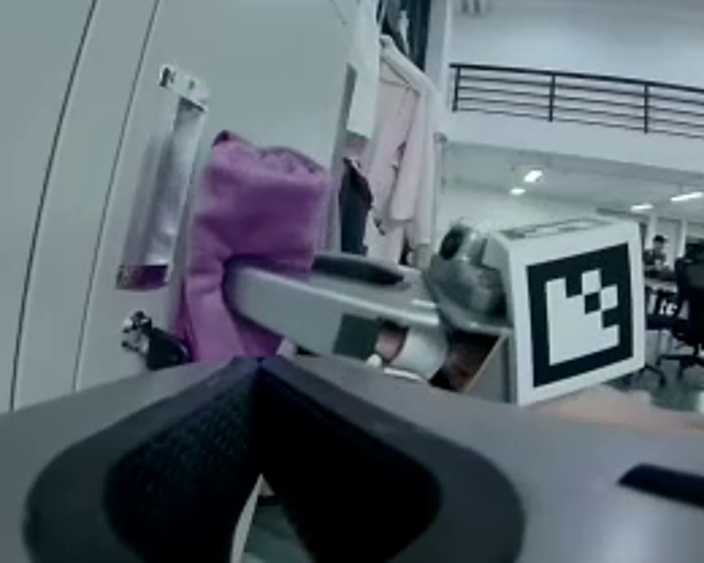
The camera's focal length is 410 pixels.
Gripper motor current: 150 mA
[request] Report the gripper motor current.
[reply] 150 mA
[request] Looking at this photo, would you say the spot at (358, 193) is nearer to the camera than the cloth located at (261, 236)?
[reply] No
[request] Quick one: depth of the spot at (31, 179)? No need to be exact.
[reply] ~110mm
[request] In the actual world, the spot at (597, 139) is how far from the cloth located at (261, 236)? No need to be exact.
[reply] ~7687mm
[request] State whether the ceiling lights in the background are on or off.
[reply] They are on
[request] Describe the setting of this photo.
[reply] It is a large, bright indoor workspace with a railed upper level, office chairs and a pale cabinet-like surface close by.
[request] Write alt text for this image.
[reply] A gripper's view of purple fabric beside a pale panel, with a black-and-white marker cube and hanging clothes nearby.
